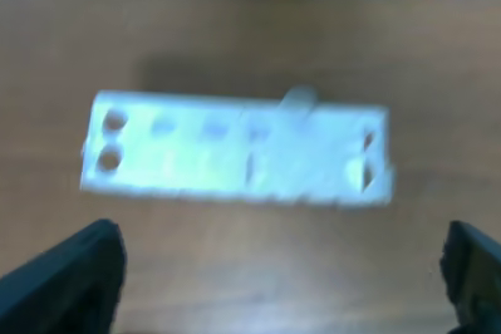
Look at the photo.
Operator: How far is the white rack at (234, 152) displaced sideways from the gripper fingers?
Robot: 0.031 m left
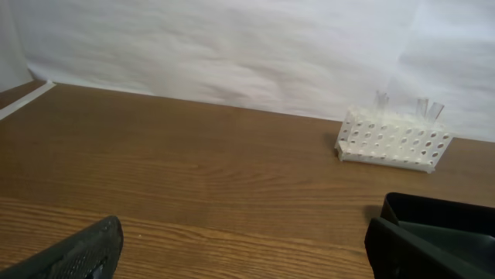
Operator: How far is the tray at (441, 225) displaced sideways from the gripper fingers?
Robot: 0.268 m right
